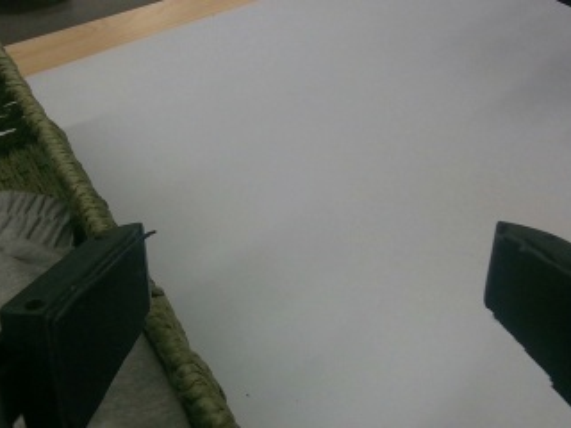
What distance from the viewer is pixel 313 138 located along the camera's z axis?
0.320 metres

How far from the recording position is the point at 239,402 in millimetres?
200

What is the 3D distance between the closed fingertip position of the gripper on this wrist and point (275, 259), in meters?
0.142

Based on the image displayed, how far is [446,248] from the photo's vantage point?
0.266m

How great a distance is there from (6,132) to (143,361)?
0.206 meters

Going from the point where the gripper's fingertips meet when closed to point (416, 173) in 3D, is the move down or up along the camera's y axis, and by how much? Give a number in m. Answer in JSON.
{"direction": "up", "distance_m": 0.038}

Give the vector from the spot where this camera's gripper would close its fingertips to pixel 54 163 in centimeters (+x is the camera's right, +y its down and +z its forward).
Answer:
(-9.2, -2.5, 2.4)

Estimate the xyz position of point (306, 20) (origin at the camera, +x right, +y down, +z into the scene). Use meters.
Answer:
(0.023, -0.216, 0.430)

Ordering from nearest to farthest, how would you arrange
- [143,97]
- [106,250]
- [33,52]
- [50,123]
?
[106,250] < [50,123] < [143,97] < [33,52]

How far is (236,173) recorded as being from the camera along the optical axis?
0.954 feet

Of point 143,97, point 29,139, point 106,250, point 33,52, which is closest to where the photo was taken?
point 106,250

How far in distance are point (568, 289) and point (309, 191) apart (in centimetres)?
22.3

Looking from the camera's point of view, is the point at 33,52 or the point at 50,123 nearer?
the point at 50,123

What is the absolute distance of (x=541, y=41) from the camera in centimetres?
44.1

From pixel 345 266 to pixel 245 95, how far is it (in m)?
0.185

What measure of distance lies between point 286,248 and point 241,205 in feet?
0.151

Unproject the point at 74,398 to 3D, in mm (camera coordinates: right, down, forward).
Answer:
(-35, 31, 63)

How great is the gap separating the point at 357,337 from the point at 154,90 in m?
0.268

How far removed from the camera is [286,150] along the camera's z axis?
30.9 cm

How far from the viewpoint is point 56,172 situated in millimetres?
135

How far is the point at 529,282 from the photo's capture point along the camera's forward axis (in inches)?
3.02

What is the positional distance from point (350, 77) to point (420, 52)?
0.314 ft

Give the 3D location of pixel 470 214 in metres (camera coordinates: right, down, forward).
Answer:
(0.136, 0.001, 0.285)

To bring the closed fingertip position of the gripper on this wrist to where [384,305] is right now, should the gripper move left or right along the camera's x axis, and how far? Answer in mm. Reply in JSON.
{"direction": "right", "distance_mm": 51}

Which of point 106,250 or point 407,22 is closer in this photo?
point 106,250

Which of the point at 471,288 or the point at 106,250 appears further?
the point at 471,288

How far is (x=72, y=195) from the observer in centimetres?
13.0
